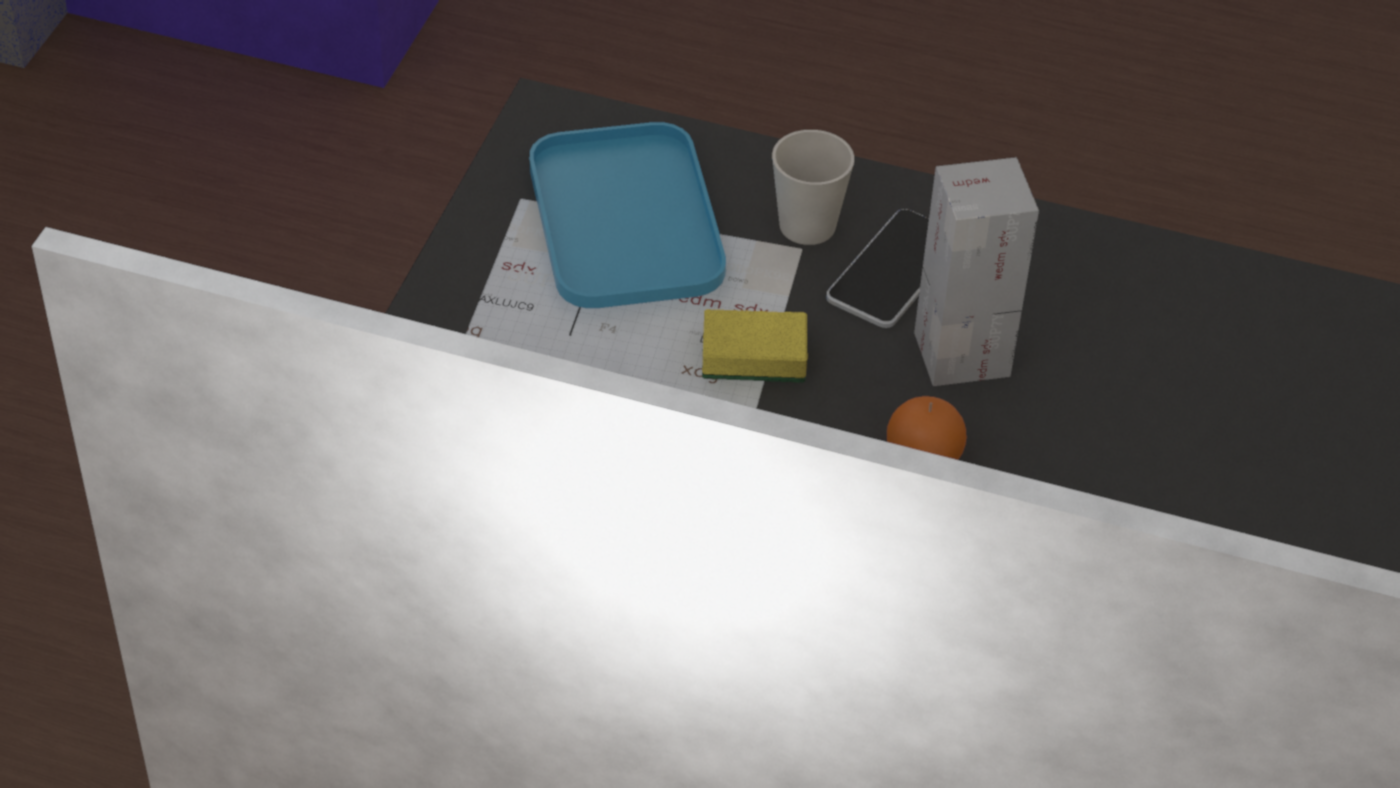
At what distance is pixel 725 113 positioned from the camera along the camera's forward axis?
3.697 metres

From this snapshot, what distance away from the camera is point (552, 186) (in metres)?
2.646

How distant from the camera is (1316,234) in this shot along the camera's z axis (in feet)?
11.687

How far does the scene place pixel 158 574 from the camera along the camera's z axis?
2.015 meters

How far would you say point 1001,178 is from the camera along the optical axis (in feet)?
7.727

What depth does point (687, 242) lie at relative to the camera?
2.596 m

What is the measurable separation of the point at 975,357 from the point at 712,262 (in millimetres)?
292

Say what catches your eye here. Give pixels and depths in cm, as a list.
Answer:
- box (975, 270): 236.9 cm
- tray (626, 215): 262.0 cm

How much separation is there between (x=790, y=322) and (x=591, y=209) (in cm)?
27.0

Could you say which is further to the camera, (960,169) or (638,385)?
(960,169)

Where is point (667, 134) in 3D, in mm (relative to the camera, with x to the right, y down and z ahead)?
(-34, -270, 2703)

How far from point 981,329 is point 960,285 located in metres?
0.068

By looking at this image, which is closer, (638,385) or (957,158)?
(638,385)

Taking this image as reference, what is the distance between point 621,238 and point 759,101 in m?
1.162

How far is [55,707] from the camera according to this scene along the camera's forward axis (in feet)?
9.713

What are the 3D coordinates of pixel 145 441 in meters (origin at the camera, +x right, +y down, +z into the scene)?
(-0.405, 0.035, 1.896)

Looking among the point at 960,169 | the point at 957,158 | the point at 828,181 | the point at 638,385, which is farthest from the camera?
the point at 957,158

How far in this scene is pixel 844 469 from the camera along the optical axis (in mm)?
1679
